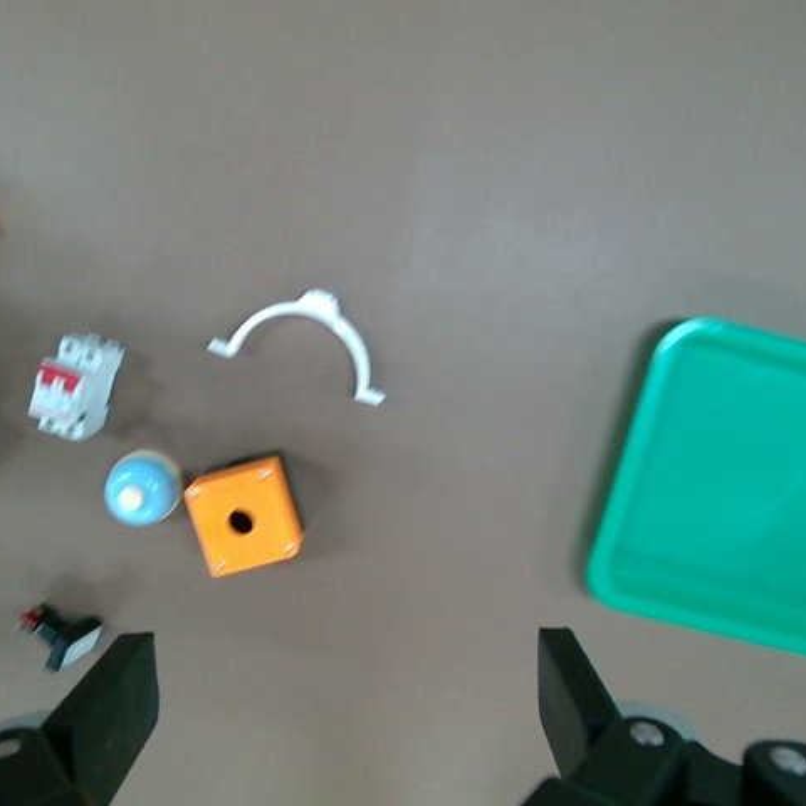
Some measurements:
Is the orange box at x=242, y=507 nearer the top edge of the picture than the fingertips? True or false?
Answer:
true
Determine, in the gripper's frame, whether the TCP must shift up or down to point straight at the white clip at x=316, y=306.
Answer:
up
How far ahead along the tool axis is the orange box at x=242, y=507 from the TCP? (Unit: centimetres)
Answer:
about 35.3 centimetres
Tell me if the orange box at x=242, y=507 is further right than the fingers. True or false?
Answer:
false
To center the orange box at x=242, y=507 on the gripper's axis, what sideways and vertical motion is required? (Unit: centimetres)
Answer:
left: 10.4 centimetres / down: 6.3 centimetres
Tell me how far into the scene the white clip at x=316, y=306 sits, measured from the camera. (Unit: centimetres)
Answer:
about 54.5 centimetres
